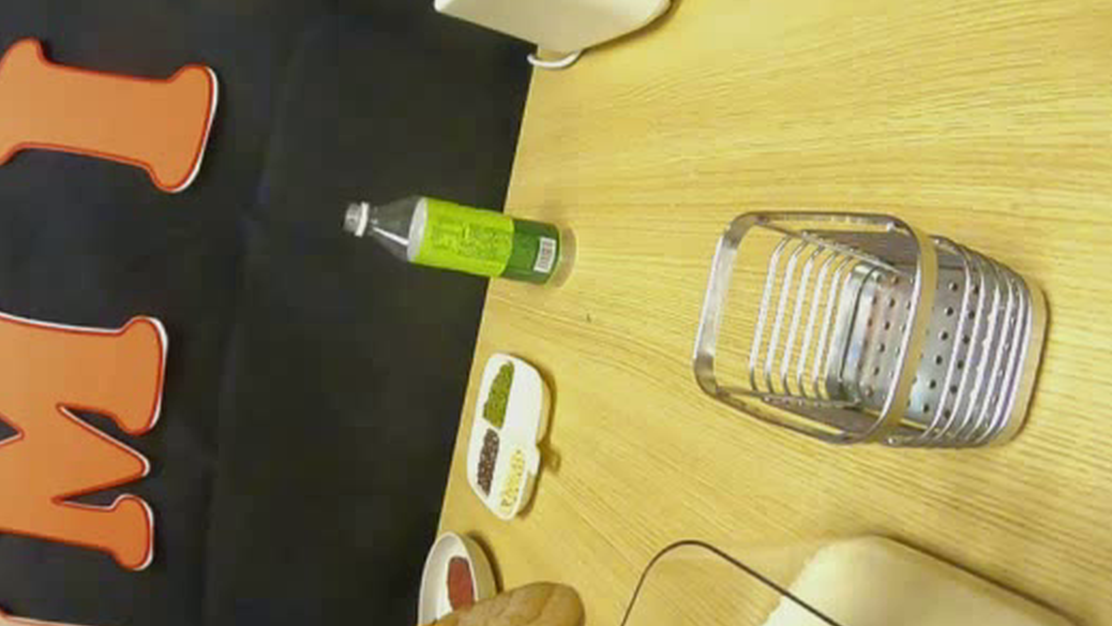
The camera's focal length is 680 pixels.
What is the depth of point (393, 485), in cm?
89.3
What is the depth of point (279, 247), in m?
0.785
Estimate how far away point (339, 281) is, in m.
0.816
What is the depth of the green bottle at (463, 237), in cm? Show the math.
True span ≈ 19.2 cm
Edges: (346, 218), (560, 254)
Span in pixels = √((560 - 346)² + (254 - 218)²) = 217 px
Depth = focal length · true span / span in pixels = 680 · 19.2 / 217 = 60.2 cm
